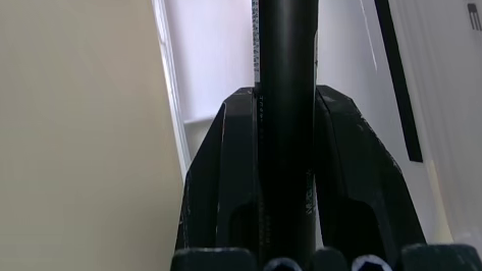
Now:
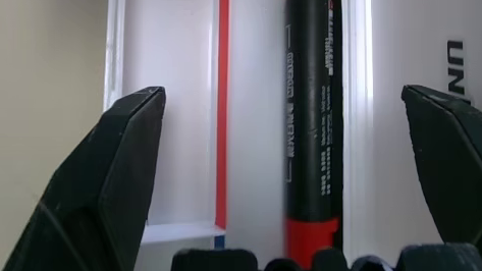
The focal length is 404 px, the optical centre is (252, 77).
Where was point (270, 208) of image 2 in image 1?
hidden
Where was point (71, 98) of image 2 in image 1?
[109, 14]
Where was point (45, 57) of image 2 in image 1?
out of view
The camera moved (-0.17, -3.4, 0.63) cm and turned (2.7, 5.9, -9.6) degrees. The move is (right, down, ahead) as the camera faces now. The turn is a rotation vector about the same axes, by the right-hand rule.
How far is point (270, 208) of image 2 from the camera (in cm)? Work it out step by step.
Match in image 1: hidden, so can't triangulate
Depth: about 15.4 cm
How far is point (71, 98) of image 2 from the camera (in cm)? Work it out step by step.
Match in image 1: (109, 14)
Lens distortion: small
Without the rotation = (109, 14) rotated by (-2.7, -5.9, 9.6) degrees = (73, 4)
Parallax in y = 4 - 98 = -94 px
Pixels from centre = 4 - 77 = -73 px
Depth = (focal length * move down - pixels from centre * move ahead) / parallax = (404 * (-3.4) - (-73) * 0.63) / (-94) = (-1373.6 - (-45.99)) / (-94) = -1327.61 / (-94) = 14.1 cm
